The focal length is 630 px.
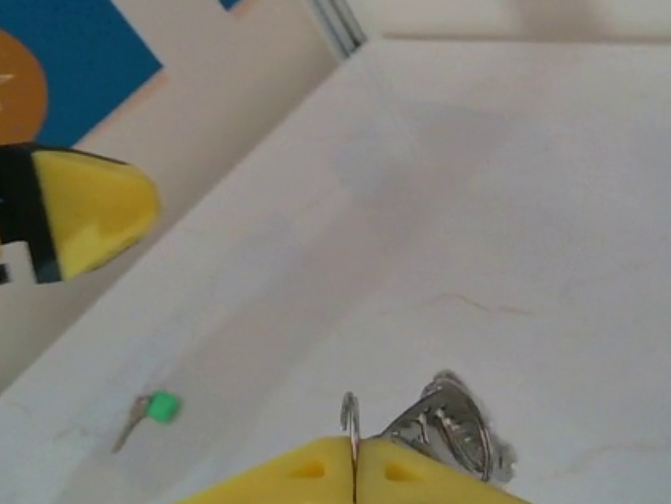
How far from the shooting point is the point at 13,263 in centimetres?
72.2

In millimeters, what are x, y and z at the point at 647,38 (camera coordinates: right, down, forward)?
(280, -191, 548)

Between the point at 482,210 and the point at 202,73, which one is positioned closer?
the point at 482,210

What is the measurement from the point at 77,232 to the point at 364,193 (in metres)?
0.35

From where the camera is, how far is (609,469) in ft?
1.03

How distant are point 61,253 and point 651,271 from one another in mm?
332

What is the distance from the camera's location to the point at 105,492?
1.625 ft

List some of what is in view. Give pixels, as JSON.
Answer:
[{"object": "plate", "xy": [457, 438]}]

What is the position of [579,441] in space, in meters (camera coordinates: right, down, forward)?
(0.131, 0.102, 0.332)

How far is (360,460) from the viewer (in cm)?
8.2

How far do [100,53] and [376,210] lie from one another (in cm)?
38.8

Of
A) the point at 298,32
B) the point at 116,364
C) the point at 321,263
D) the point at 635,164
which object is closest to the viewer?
the point at 635,164

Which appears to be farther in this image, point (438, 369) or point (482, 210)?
point (482, 210)

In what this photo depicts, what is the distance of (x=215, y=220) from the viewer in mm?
710

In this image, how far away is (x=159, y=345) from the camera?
0.60 meters

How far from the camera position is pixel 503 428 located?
360mm

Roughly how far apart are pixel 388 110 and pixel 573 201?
0.28m

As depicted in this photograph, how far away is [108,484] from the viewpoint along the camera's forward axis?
50.1cm
